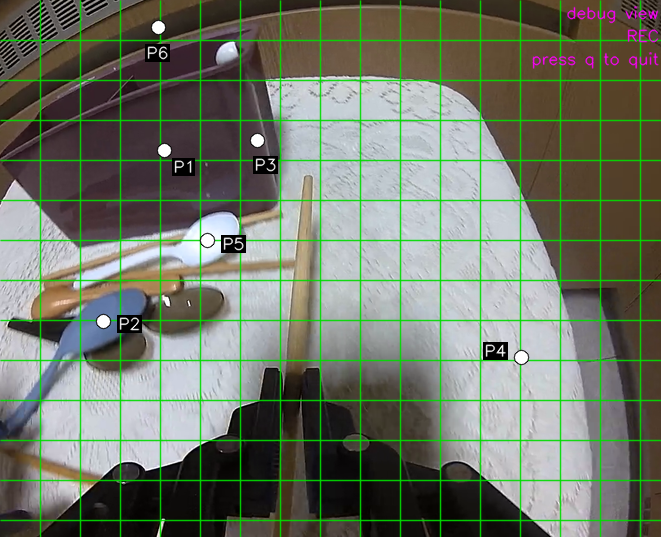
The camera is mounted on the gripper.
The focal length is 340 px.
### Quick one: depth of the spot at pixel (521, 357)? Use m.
0.146 metres

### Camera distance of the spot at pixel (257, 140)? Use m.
0.170 metres

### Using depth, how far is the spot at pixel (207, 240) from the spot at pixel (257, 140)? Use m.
0.066 metres

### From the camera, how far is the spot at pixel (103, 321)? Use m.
0.156 metres

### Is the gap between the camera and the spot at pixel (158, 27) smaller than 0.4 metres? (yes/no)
yes

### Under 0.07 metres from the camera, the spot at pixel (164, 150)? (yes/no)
no

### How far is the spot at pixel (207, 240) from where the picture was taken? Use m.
0.189 metres

